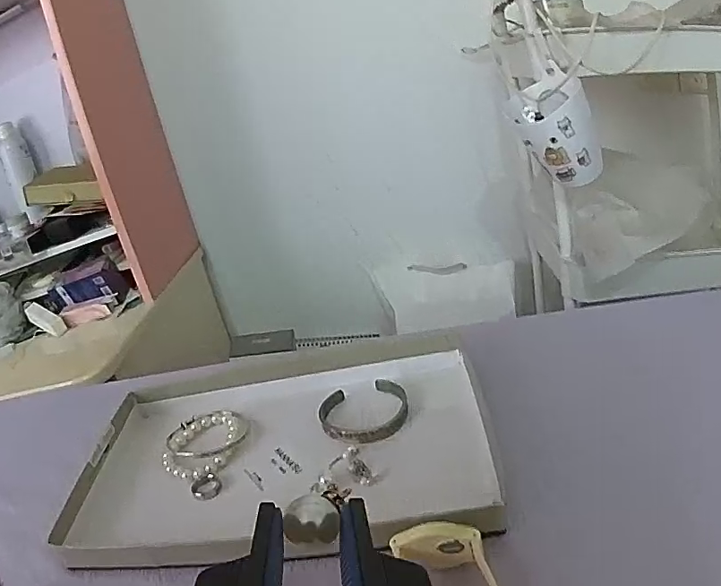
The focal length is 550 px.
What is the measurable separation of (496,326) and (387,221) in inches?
19.84

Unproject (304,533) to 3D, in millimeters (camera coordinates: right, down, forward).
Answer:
(-12, 53, 113)

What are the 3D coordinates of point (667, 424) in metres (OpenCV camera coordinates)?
(0.212, 0.080, 0.328)

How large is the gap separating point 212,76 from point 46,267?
42.9 centimetres

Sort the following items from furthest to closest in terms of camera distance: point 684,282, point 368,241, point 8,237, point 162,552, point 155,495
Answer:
point 368,241 → point 8,237 → point 684,282 → point 155,495 → point 162,552

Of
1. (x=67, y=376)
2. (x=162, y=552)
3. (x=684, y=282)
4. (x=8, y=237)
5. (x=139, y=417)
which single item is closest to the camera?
(x=162, y=552)

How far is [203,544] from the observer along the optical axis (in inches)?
11.09

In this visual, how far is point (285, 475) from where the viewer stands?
35.9 cm

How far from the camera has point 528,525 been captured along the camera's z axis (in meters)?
0.28

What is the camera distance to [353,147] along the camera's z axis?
907mm

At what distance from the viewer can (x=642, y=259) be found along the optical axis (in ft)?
2.05

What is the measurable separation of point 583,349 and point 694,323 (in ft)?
0.38

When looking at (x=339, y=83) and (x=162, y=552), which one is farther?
(x=339, y=83)

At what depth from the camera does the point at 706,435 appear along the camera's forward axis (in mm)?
308

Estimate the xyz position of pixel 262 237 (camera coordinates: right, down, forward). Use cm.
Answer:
(-17.2, -10.0, 97.6)

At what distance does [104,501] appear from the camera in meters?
0.36

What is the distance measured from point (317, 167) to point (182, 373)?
0.50 m

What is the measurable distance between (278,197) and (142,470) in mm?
638

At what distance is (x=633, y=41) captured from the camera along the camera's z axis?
54.0 centimetres

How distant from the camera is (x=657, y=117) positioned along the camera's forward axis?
842mm

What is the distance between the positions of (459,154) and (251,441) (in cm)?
66.2

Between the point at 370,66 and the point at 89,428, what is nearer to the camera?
the point at 89,428

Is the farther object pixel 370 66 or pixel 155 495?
pixel 370 66
